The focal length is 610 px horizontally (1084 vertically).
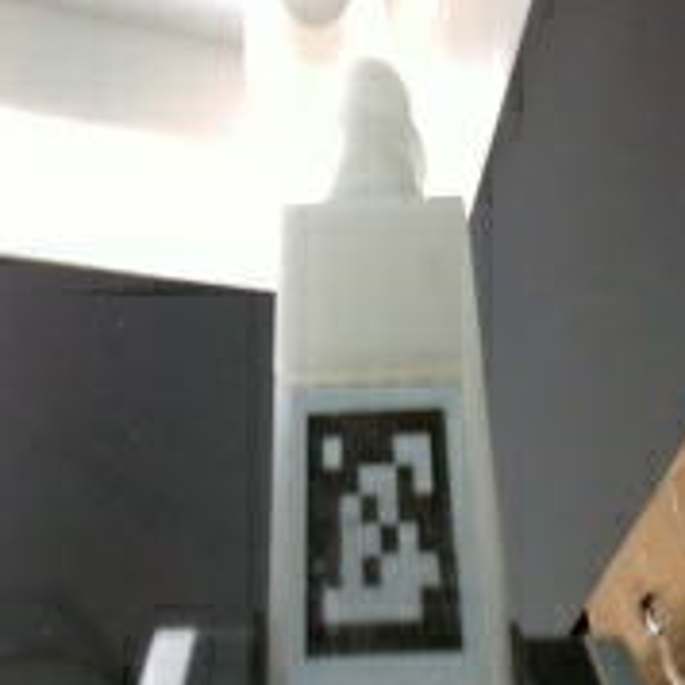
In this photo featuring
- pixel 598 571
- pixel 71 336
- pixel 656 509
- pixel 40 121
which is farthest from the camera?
pixel 656 509

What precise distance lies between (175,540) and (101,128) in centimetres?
14.8

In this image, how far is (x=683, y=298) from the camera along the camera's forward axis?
23.1 cm

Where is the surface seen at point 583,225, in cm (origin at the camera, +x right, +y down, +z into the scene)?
(8.3, -2.3, 20.9)

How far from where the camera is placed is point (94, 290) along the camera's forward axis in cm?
20.3

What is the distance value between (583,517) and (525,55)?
6.46 inches

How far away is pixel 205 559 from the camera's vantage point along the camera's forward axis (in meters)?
0.28

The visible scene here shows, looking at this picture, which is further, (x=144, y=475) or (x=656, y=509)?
(x=656, y=509)

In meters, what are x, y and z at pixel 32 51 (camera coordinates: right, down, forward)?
(-0.077, -0.041, 0.153)

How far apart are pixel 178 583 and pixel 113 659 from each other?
57mm

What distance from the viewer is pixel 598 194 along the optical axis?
204 mm

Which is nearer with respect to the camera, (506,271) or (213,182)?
(213,182)

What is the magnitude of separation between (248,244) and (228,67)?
0.095 feet

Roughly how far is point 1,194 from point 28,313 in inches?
2.55

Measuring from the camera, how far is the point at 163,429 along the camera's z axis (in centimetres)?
23.8

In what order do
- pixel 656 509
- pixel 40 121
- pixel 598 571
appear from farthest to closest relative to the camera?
1. pixel 656 509
2. pixel 598 571
3. pixel 40 121

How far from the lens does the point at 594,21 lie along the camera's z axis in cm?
17.5

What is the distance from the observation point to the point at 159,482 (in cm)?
25.2

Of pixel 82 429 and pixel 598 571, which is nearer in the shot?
pixel 82 429

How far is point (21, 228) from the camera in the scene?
151 millimetres

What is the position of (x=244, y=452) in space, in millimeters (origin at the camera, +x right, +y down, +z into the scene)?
(-40, 25, 248)

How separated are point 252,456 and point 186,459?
0.086 ft

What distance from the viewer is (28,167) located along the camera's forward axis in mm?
144
